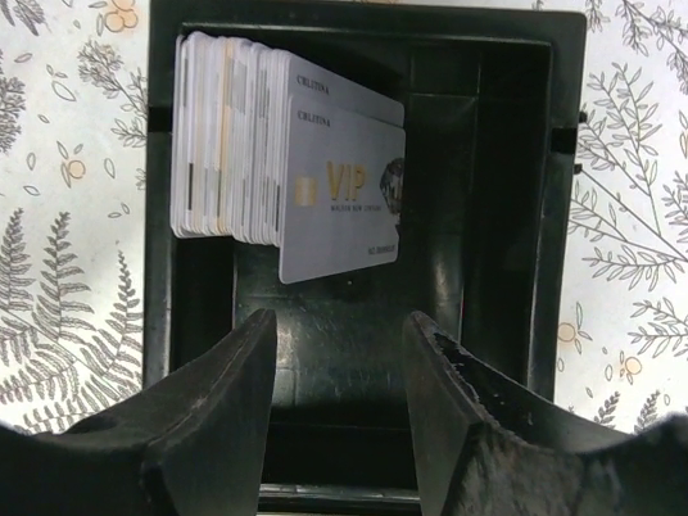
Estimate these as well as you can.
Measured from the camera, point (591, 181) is 23 centimetres away.
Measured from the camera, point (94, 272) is 24 centimetres away.
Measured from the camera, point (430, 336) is 12 centimetres away.
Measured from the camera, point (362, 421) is 24 centimetres away.
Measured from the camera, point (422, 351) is 11 centimetres away.
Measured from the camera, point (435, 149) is 23 centimetres away.
